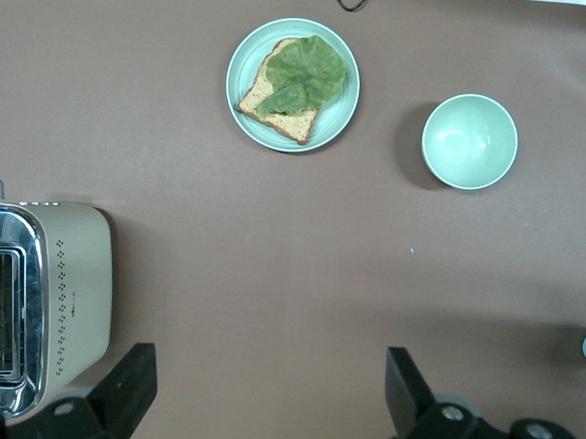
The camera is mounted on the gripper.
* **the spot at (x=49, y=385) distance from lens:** 467 mm.
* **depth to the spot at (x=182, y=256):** 617 mm.
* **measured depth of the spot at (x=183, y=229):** 616 mm.
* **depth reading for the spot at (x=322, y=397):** 617 mm.
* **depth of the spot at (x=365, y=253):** 609 mm.
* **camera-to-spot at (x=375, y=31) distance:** 600 mm.
